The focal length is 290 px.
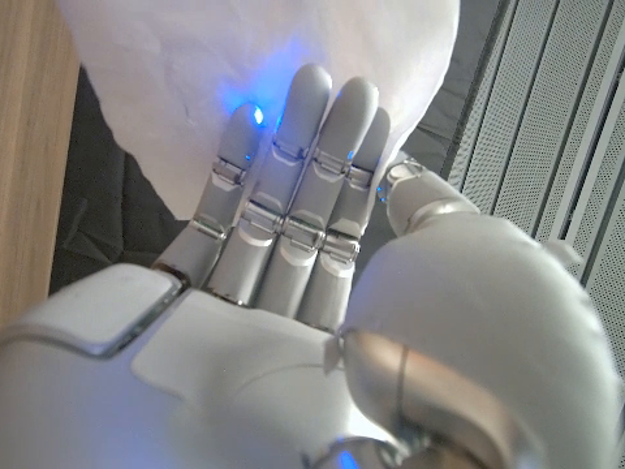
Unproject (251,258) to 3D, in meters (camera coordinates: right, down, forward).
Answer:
(-0.022, 0.008, 0.102)

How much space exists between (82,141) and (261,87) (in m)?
0.528

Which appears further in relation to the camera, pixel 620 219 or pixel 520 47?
pixel 520 47

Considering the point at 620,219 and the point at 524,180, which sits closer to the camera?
the point at 620,219

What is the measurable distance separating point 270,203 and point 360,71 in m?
0.062

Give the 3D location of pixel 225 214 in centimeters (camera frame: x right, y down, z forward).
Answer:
(-3.4, -0.7, 11.1)

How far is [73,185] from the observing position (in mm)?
485

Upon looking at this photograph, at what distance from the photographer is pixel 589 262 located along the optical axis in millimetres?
1005

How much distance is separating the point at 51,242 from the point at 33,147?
176 mm

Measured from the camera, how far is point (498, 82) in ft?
4.167

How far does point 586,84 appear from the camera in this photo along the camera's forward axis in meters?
1.025

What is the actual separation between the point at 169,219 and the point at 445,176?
711 mm

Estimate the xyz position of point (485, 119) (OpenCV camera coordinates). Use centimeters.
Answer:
(73.4, -45.4, 130.7)

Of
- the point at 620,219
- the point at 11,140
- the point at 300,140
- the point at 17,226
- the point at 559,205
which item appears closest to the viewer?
the point at 300,140

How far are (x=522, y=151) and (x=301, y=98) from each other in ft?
4.721

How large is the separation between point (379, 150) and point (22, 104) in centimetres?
43.4

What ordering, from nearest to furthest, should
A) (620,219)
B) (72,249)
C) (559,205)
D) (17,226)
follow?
(17,226) → (72,249) → (620,219) → (559,205)

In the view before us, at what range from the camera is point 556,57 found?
1116 mm

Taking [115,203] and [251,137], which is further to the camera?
[115,203]

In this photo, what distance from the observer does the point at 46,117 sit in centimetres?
37.9

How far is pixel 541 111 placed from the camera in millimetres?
1172

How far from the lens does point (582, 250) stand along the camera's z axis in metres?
1.030

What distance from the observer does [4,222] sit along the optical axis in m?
0.320
